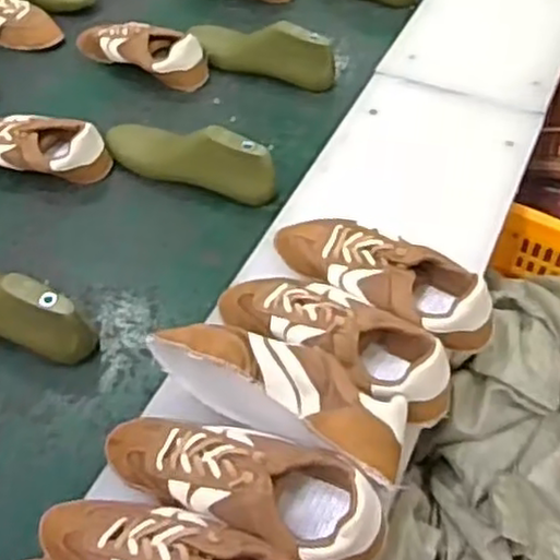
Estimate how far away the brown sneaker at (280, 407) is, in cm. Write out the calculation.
Edge pixels: (153, 334), (405, 443)
Actual size parallel to the image plane: about 25.1 cm
Size in pixels = sqrt((405 - 153)^2 + (443 - 334)^2) = 275 px
Focal length: about 740 px
Distance = focal length * actual size / size in pixels = 740 * 25.1 / 275 = 67.5 cm
